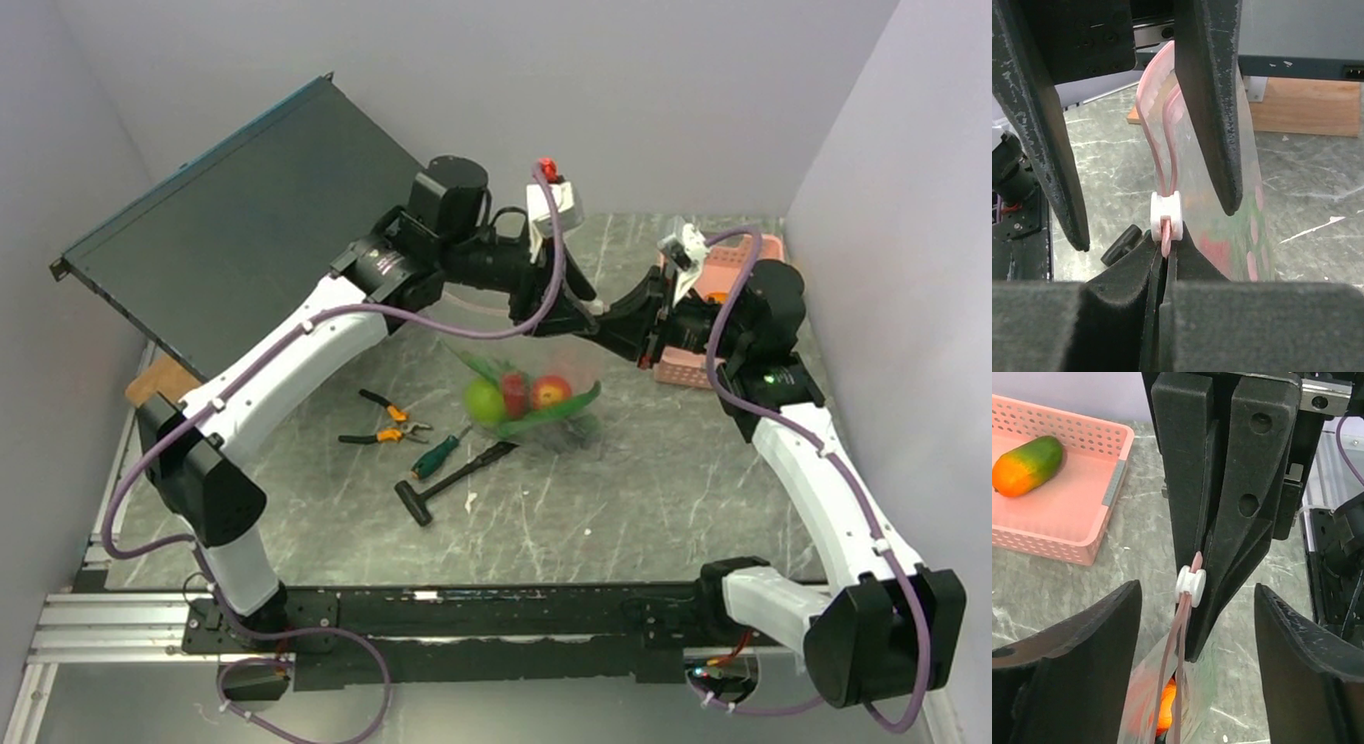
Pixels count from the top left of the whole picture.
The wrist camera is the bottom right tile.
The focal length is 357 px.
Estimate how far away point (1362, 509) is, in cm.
44.5
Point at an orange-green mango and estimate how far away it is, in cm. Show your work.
Location: (1026, 467)
Endpoints: (992, 484), (1063, 448)
Size in pixels = √((1063 − 992)² + (484 − 448)²) = 80 px
Actual size ≈ 11.4 cm
Depth = focal length × actual size ÷ size in pixels = 357 × 11.4 ÷ 80 = 50.9 cm
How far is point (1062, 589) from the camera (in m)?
0.487
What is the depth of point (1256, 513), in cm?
14.0
